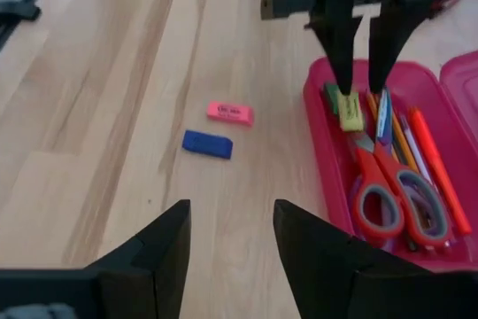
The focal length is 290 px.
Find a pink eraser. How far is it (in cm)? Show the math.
Location: (225, 112)
Endpoints: (207, 109), (253, 117)
Size in pixels = sqrt((253 - 207)^2 + (117 - 109)^2) = 47 px
Real size ≈ 5.0 cm
Depth = focal length * real size / size in pixels = 290 * 5.0 / 47 = 30.9 cm
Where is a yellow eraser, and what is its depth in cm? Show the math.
Location: (350, 116)
Endpoints: (338, 112), (361, 109)
Size in pixels = sqrt((361 - 338)^2 + (112 - 109)^2) = 23 px
Real size ≈ 2.4 cm
Depth = focal length * real size / size in pixels = 290 * 2.4 / 23 = 30.3 cm
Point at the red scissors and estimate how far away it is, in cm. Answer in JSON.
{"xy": [392, 182], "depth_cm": 25.1}
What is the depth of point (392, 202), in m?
0.239
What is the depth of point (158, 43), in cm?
36.3
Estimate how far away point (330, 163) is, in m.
0.262
